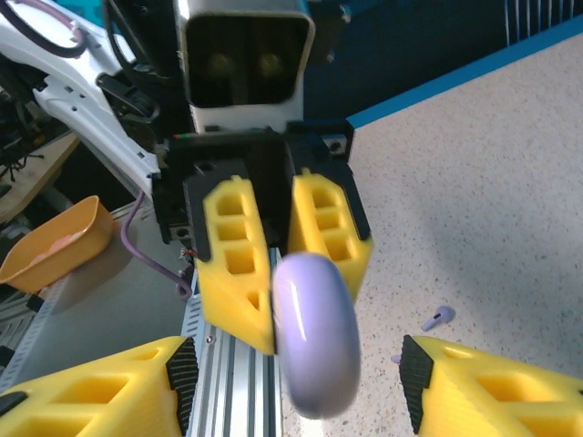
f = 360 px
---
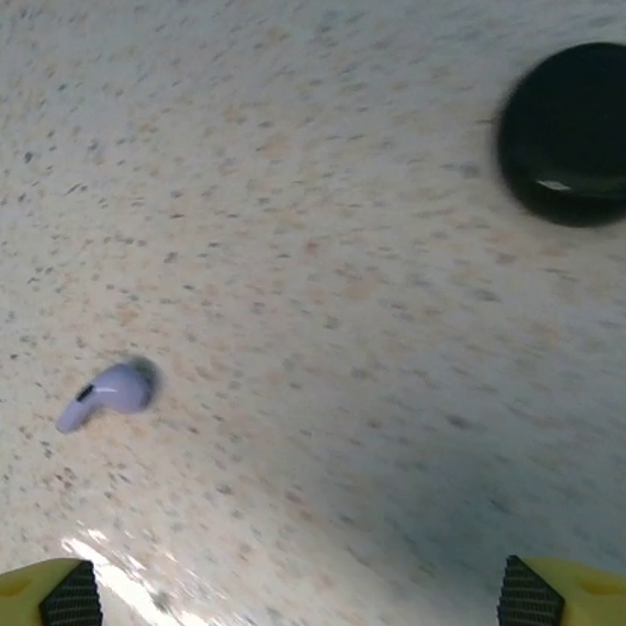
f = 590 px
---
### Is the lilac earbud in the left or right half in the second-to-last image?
right

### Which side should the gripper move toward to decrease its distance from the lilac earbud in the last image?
left

